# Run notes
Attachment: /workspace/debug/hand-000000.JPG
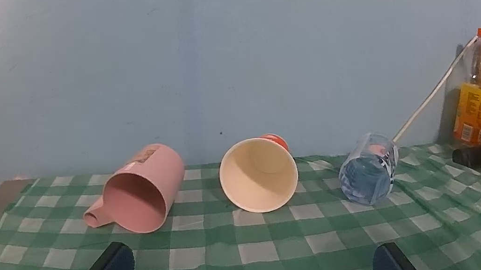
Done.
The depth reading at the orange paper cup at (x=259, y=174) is 0.379 m.
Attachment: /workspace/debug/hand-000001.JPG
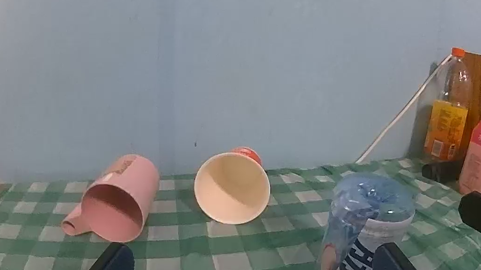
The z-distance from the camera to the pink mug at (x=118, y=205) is 0.314 m.
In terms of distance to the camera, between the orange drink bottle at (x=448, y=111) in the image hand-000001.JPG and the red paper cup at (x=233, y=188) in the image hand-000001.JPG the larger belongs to the orange drink bottle.
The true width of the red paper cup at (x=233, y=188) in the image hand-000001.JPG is 0.091 m.
